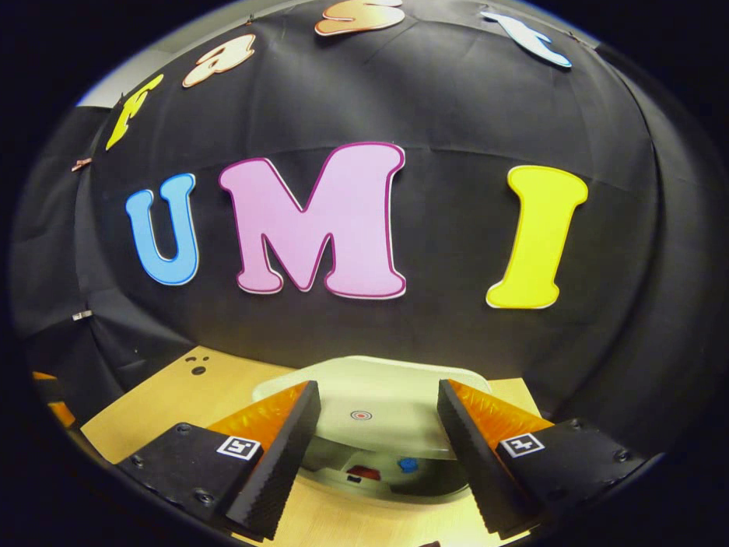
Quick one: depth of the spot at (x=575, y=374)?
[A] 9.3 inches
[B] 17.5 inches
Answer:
B
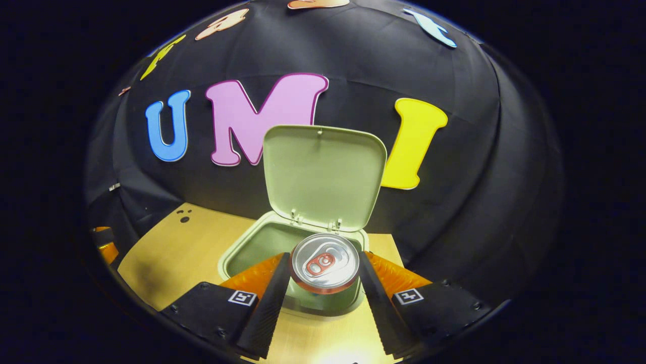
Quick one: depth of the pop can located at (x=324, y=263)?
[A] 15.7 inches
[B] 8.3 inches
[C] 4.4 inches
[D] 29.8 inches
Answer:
C
